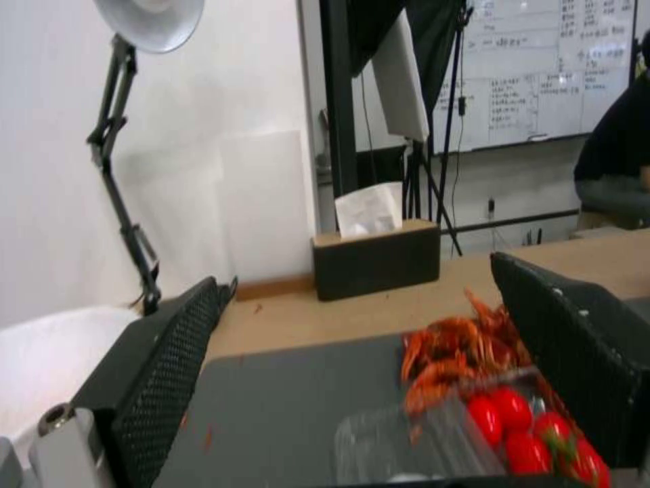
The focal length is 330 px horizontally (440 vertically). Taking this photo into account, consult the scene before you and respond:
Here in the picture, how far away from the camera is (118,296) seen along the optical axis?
0.67 metres

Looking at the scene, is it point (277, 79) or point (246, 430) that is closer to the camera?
point (246, 430)

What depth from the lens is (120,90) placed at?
458 millimetres

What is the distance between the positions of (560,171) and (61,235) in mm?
3272

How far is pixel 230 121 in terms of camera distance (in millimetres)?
620

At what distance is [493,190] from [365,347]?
8.856 ft

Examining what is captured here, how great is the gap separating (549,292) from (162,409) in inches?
4.13

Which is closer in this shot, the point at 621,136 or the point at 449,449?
the point at 449,449

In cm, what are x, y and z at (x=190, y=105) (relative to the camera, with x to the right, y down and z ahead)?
(-24.9, -20.1, 61.3)

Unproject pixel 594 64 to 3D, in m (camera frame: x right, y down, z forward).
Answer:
(1.977, -1.004, 2.370)

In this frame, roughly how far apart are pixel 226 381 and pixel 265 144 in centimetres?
31.0

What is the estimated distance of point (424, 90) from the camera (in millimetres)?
1141

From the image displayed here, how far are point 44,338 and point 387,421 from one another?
0.39m

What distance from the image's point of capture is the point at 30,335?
370 millimetres

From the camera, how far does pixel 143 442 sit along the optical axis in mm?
73

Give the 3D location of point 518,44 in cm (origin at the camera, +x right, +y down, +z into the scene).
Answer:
(138.5, -108.8, 231.3)

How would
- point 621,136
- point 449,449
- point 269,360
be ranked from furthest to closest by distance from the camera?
1. point 621,136
2. point 269,360
3. point 449,449

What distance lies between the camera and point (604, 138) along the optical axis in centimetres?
196.5

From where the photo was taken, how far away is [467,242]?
2804 mm

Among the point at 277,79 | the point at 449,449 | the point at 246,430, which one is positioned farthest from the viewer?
the point at 277,79

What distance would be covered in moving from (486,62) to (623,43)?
1.02 m

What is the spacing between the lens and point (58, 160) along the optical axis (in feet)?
2.02

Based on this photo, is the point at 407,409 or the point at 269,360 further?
the point at 269,360
